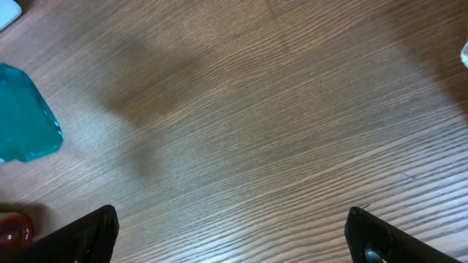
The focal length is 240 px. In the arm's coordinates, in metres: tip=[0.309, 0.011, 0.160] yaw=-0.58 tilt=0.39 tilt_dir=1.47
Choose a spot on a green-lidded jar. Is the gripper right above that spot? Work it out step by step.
Green-lidded jar: at (31, 139)
Where the gripper would land: (262, 150)
Error right in the image ≈ -0.139 m
Error up in the image ≈ 0.024 m
Image right, in the arm's axes = (cos(yaw), sin(yaw)) = (cos(-0.58), sin(-0.58)) = (0.836, -0.548)
Image up, in the arm's axes = (-sin(yaw), cos(yaw)) = (0.548, 0.836)
Move = error right · image right + error up · image up = -0.139 · (0.836, -0.548) + 0.024 · (0.548, 0.836) = (-0.103, 0.096) m
New position = tip + move = (0.309, 0.011) + (-0.103, 0.096) = (0.206, 0.107) m
Length of the move = √((-0.103)² + 0.096²) = 0.141 m
Lined up (within 0.02 m)? 0.141 ≥ 0.02, so no
